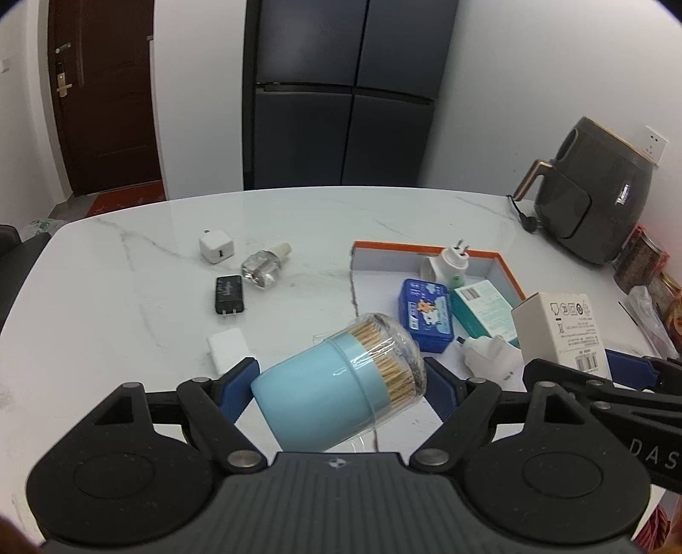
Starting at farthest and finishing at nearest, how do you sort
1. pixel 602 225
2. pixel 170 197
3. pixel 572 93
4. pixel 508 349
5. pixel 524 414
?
pixel 170 197, pixel 572 93, pixel 602 225, pixel 508 349, pixel 524 414

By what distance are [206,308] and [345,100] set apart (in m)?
1.14

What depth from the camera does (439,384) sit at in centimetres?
11.6

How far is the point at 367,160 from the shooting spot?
1.38 m

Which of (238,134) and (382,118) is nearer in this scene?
(238,134)

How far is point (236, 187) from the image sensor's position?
128.2cm

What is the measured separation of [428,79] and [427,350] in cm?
131.4

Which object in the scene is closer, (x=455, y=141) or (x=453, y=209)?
(x=453, y=209)

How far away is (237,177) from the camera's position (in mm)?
1248

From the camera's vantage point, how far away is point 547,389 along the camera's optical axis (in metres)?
0.08

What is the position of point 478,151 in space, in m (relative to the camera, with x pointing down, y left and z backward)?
(-0.586, -0.569, -1.135)

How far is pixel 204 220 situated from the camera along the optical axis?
49.2 centimetres

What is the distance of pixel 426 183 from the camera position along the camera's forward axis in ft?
5.06

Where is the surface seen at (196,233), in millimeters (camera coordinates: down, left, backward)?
(-94, 227, -464)

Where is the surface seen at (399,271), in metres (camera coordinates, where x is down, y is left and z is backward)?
(-0.031, -0.084, -0.448)

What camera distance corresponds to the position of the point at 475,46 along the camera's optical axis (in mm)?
939

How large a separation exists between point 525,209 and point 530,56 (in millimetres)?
655

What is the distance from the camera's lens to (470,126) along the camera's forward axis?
113.7 cm

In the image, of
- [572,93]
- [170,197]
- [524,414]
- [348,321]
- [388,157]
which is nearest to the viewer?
[524,414]

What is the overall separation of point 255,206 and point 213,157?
815mm

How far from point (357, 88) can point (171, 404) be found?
137.5cm

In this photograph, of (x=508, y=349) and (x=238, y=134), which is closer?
(x=508, y=349)

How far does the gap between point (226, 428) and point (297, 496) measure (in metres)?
0.03
